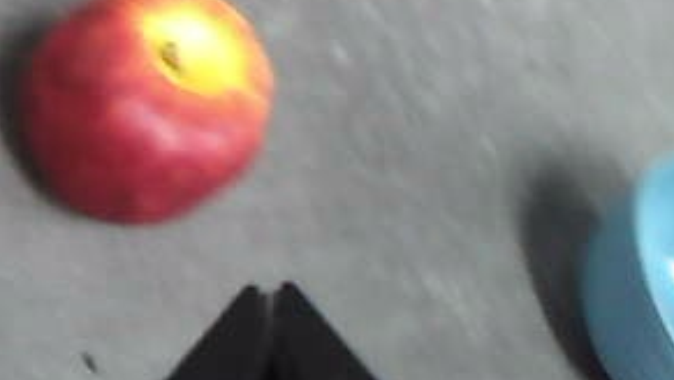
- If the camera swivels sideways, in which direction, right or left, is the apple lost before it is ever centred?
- Right.
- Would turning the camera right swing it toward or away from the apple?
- Away from.
